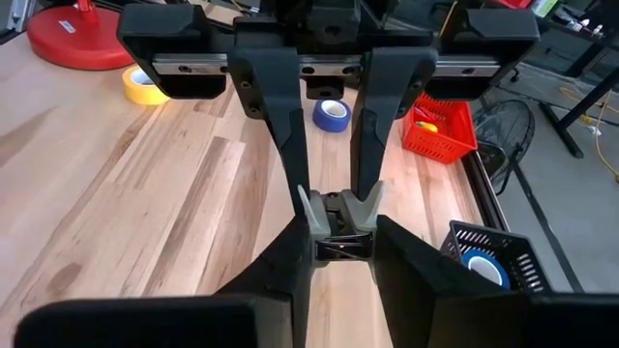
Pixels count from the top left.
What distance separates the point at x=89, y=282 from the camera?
It's about 27.3 cm away.
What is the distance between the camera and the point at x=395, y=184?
The camera is 46.5 cm from the point at x=395, y=184.
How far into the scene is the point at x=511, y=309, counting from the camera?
Maybe 4.0 cm.
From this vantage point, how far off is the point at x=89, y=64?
Approximately 44.0 cm.
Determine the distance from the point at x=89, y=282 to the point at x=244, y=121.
That's roughly 27.8 cm.
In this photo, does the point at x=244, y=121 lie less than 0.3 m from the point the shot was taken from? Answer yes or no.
No.
